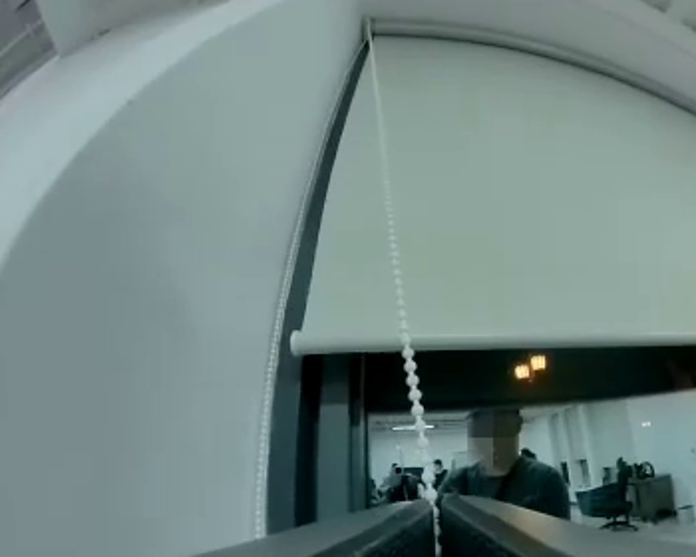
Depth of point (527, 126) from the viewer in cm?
44.3 centimeters

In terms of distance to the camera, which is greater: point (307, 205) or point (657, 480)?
point (657, 480)

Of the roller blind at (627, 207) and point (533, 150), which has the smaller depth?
the roller blind at (627, 207)

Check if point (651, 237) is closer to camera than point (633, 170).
yes

